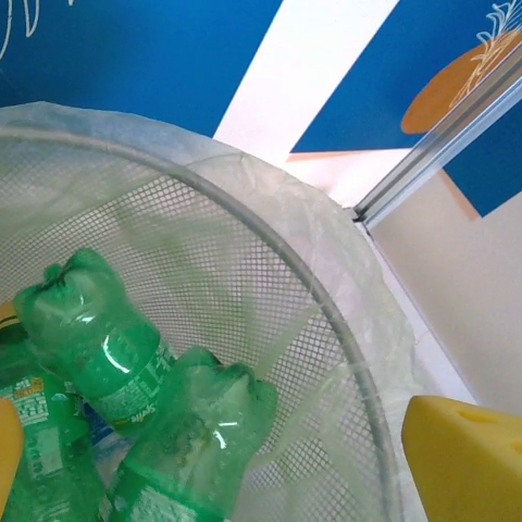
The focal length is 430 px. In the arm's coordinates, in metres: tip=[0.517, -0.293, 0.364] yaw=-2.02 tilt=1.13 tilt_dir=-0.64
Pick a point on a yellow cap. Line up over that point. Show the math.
Yellow cap: pixel (3, 318)
Where the gripper would land: (101, 500)
Error right in the image ≈ -0.069 m
Error up in the image ≈ 0.108 m
Image right, in the arm's axes = (cos(yaw), sin(yaw)) = (cos(-2.02), sin(-2.02)) = (-0.434, -0.901)
Image up, in the arm's axes = (-sin(yaw), cos(yaw)) = (0.901, -0.434)
Move = error right * image right + error up * image up = -0.069 * (-0.434, -0.901) + 0.108 * (0.901, -0.434) = (0.127, 0.015) m
Target = tip + move = (0.517, -0.293) + (0.127, 0.015) = (0.644, -0.278) m
Length of the move = sqrt(0.127^2 + 0.015^2) = 0.128 m
Lined up already (within 0.02 m)? 0.128 >= 0.02, so no
